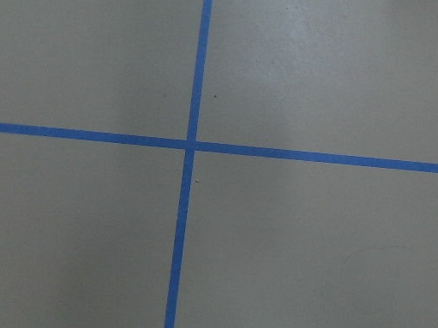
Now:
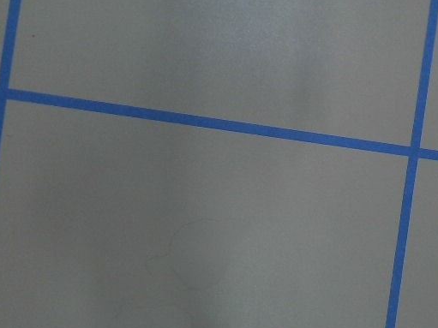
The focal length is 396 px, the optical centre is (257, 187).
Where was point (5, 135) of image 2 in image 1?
[194, 181]
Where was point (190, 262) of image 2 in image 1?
[358, 288]
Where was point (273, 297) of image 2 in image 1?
[434, 318]
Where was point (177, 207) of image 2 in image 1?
[343, 238]
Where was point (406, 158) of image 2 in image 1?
out of view
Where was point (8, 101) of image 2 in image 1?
[195, 152]
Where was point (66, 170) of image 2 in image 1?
[246, 209]
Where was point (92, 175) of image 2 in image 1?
[268, 212]
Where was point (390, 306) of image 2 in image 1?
out of view
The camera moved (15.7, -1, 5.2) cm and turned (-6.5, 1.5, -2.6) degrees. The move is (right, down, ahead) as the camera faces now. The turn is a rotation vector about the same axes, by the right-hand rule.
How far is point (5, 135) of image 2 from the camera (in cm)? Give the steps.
Match in image 1: (194, 181)
Lens distortion: small
Without the rotation = (194, 181) rotated by (6.5, -1.5, 2.6) degrees = (184, 133)
Shift in x = 184 - 5 = 179 px
Pixels from centre = 184 - 257 = -73 px
Depth = (focal length · move right - pixels from centre · move ahead) / shift = (396 · 15.7 - (-73) · 5.2) / 179 = (6217.2 - (-379.6)) / 179 = 6596.8 / 179 = 36.9 cm
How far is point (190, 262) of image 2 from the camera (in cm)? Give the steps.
Match in image 1: (358, 288)
Lens distortion: small
Without the rotation = (358, 288) rotated by (6.5, -1.5, 2.6) degrees = (341, 245)
Shift in x = 341 - 190 = 151 px
Pixels from centre = 341 - 257 = 84 px
Depth = (focal length · move right - pixels from centre · move ahead) / shift = (396 · 15.7 - 84 · 5.2) / 151 = (6217.2 - 436.8) / 151 = 5780.4 / 151 = 38.3 cm
